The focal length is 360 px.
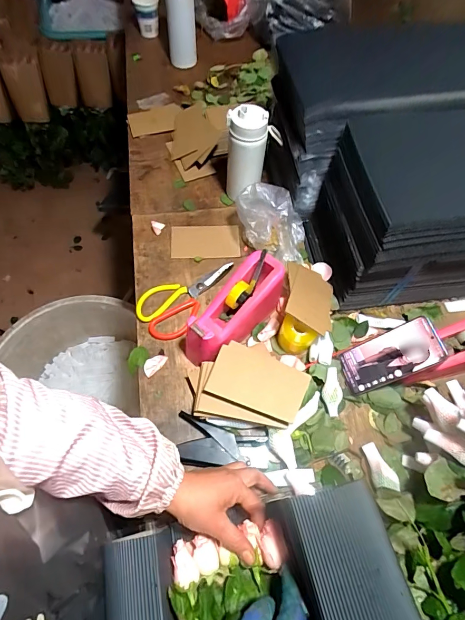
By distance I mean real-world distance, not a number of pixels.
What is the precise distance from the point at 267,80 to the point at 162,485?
98.1 centimetres

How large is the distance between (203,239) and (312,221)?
23.0cm

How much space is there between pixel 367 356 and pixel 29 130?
1.741 meters

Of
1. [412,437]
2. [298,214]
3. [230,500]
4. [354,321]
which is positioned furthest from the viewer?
[298,214]

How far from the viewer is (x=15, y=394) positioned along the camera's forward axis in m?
0.351

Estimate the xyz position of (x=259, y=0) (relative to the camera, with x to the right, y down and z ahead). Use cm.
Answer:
(7.1, -82.6, 95.5)

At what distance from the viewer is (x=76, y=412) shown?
1.221 feet

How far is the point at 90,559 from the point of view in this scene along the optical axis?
1.235 ft

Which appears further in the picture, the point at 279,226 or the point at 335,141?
the point at 279,226

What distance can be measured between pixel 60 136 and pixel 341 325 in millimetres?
1696

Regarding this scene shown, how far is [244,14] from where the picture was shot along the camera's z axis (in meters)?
0.995

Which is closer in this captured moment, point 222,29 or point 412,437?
point 412,437

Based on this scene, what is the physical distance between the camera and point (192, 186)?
799mm

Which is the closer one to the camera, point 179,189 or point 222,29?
point 179,189

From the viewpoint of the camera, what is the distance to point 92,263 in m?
1.641

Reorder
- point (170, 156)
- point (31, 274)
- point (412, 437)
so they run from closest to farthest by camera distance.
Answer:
point (412, 437)
point (170, 156)
point (31, 274)

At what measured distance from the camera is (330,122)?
0.579 metres

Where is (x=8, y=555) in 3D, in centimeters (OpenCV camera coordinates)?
(-14.8, 16.3, 23.7)

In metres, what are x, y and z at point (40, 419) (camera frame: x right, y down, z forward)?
(-0.189, 0.108, 0.353)

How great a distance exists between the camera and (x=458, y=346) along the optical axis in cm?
57.8

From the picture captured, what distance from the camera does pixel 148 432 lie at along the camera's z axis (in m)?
0.428

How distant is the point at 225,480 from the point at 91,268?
1.408 m

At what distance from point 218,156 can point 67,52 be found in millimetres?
1397
